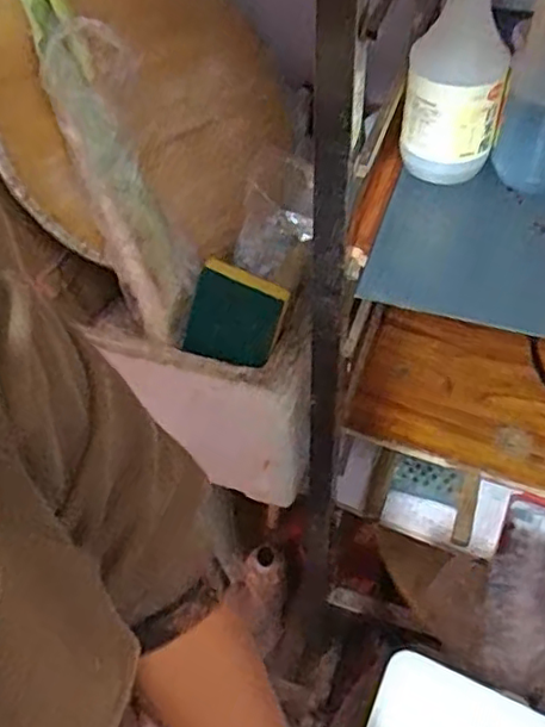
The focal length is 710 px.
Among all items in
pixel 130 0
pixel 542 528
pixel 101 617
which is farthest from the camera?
pixel 542 528

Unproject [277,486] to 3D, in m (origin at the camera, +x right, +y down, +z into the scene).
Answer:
(0.006, 0.150, 0.899)

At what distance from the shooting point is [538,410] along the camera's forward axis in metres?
0.918

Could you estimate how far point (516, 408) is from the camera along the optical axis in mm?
922

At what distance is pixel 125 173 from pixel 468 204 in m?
0.357

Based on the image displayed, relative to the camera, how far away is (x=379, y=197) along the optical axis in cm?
72.2

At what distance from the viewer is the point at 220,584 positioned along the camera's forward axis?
1.393ft

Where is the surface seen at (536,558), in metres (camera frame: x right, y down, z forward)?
(0.383, 0.280, 1.075)

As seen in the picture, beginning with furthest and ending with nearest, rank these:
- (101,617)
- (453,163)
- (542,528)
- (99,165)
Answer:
(542,528) > (99,165) > (453,163) > (101,617)

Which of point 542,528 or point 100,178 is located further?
point 542,528

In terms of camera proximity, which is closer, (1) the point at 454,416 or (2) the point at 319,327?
(2) the point at 319,327

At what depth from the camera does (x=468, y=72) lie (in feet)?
1.968

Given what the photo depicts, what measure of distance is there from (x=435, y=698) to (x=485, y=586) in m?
0.500

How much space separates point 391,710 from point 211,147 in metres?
0.664

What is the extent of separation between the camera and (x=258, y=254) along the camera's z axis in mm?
799

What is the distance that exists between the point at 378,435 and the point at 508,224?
0.338 meters

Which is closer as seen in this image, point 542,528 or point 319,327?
point 319,327

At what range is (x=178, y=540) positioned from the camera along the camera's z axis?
403mm

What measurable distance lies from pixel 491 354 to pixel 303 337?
0.319m

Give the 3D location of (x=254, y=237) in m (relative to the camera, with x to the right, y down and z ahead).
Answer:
(-0.021, -0.145, 0.809)

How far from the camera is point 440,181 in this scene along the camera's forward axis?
683 mm

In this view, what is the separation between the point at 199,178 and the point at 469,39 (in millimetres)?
404

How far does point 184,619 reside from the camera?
1.312 ft
